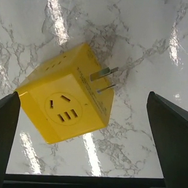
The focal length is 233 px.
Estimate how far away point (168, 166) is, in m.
0.112
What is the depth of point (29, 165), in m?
0.306
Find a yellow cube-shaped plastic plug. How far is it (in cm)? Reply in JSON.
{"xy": [66, 108], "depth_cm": 18.1}
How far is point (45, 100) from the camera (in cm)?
18.2
